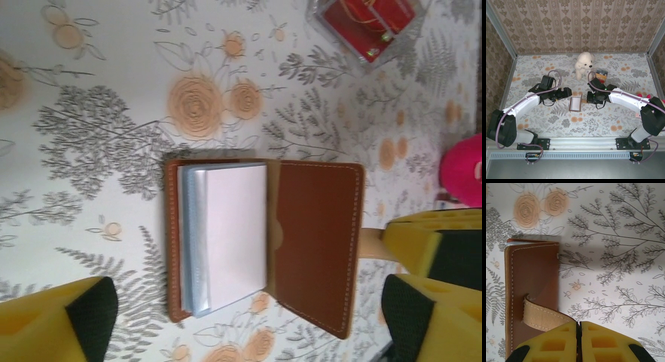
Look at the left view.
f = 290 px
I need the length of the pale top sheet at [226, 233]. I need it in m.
I'd guess 0.092 m.
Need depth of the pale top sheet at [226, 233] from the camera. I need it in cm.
It's 19.3 cm away.
